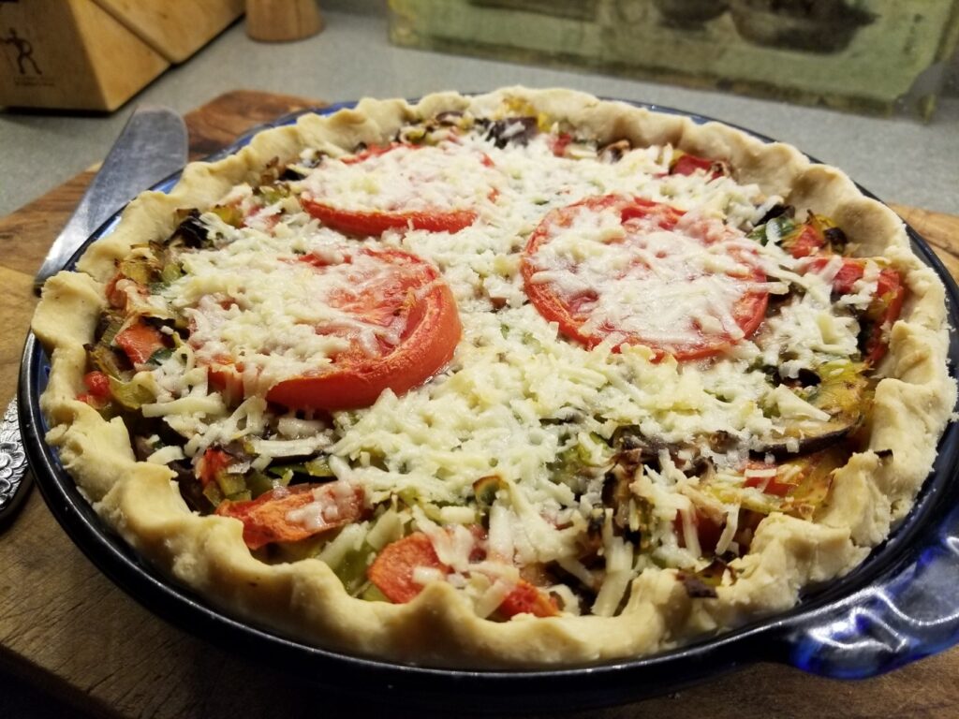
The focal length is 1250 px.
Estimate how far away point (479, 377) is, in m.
0.320
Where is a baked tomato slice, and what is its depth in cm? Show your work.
Position in the image: (643, 277)
Opposite edges: (524, 254), (766, 302)
Size in the image = √((766 - 524)² + (302 - 254)²) = 247 px
Actual size ≈ 6.9 cm
Distance from the camera = focal length · actual size / size in the image = 1250 · 6.9 / 247 = 34.9 cm
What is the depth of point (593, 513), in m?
0.289
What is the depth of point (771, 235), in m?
0.380
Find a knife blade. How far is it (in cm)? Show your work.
Position in the image: (122, 177)
Opposite edges: (34, 288), (175, 112)
Size in the image = √((175 - 34)² + (288 - 112)²) = 226 px
Actual size ≈ 8.2 cm
Distance from the camera = focal length · actual size / size in the image = 1250 · 8.2 / 226 = 45.4 cm
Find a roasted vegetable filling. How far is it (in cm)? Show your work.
Position in the image: (497, 360)
Opposite edges: (89, 360), (877, 366)
Size in the image = √((877 - 89)² + (366 - 360)²) = 788 px
Actual size ≈ 20.6 cm
Distance from the camera = focal length · actual size / size in the image = 1250 · 20.6 / 788 = 32.7 cm
